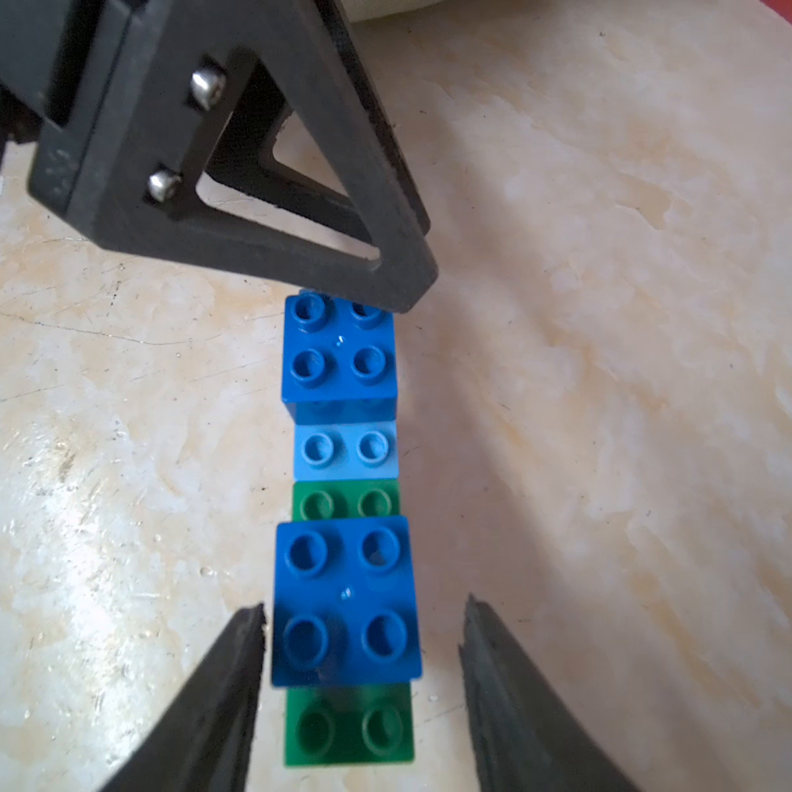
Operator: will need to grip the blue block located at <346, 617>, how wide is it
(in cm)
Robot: 3.1
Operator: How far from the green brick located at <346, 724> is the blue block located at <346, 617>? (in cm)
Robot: 2.3
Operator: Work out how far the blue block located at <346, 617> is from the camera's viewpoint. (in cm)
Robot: 9.7
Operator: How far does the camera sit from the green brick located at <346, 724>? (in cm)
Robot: 9.9
